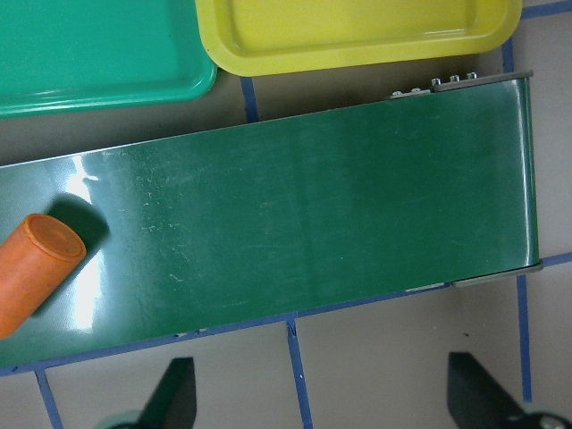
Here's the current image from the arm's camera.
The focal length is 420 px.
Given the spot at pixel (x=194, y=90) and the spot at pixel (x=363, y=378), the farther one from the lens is the spot at pixel (x=363, y=378).
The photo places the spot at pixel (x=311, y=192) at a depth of 12 inches.
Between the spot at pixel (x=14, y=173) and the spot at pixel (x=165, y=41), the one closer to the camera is the spot at pixel (x=14, y=173).
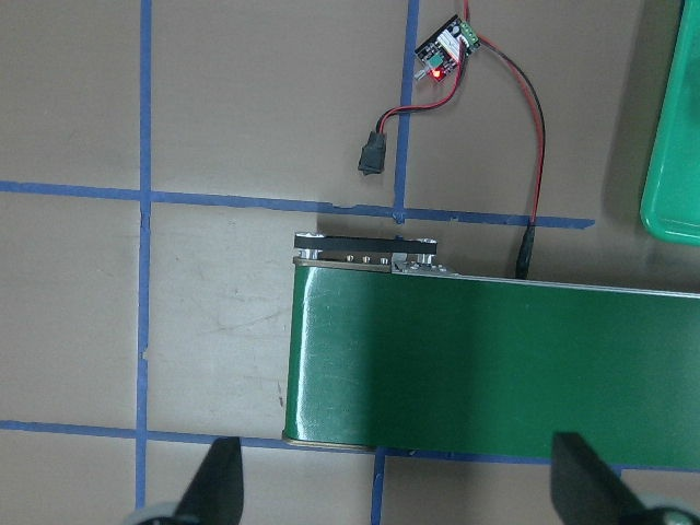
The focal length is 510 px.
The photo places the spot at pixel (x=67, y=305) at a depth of 19 inches.
